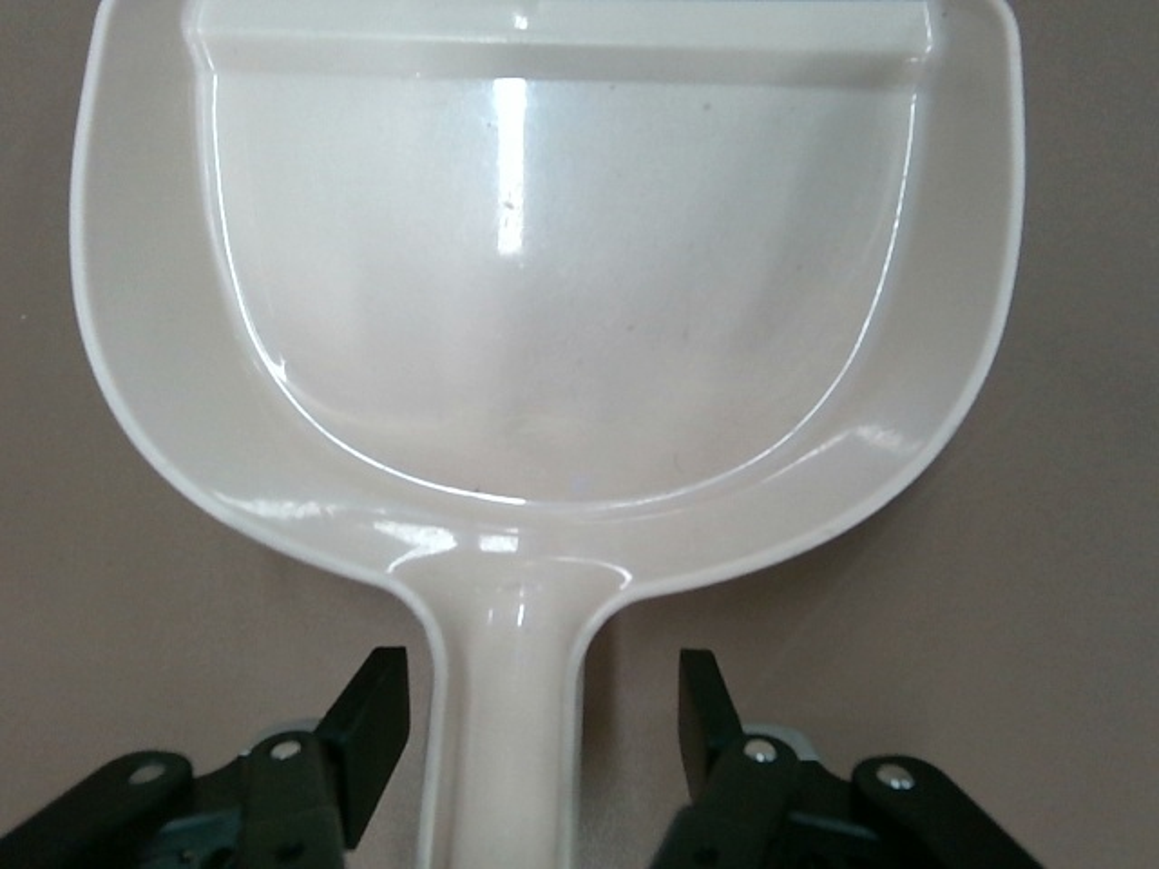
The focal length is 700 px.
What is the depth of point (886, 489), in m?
0.157
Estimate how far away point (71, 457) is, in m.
0.207
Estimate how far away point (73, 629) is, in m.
0.207
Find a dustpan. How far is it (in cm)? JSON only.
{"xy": [536, 315], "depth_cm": 19.7}
